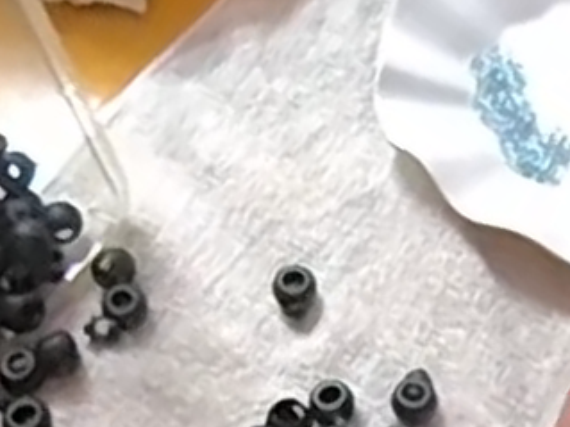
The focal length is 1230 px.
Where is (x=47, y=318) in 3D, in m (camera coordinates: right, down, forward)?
(-0.084, 0.037, 0.450)

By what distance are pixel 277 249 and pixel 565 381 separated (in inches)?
4.62

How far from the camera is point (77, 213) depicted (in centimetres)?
46.1

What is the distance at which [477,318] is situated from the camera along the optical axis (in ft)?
1.431

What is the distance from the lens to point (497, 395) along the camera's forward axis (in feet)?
1.373

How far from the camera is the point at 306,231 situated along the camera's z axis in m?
0.467

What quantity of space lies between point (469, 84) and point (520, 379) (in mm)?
130

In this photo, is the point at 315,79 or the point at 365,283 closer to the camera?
the point at 365,283

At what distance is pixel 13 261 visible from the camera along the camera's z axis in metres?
0.445

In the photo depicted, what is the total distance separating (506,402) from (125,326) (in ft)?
0.451

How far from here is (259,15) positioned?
532 mm

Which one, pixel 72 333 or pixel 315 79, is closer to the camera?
pixel 72 333

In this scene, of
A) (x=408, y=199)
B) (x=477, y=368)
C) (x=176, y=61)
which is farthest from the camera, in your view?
(x=176, y=61)

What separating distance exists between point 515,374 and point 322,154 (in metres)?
0.122

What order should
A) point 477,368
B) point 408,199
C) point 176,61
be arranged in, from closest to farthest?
point 477,368 < point 408,199 < point 176,61

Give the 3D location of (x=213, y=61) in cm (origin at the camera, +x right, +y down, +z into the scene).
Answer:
(-2.9, -6.3, 51.5)

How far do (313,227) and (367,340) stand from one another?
53 mm

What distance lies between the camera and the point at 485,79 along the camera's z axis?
0.494 metres

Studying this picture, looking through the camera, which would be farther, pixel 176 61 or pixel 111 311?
pixel 176 61

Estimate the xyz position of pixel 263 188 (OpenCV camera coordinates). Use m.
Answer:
(-0.008, -0.010, 0.480)

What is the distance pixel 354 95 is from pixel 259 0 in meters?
0.068

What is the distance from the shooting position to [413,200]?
1.533 feet

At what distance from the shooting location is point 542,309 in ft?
1.446
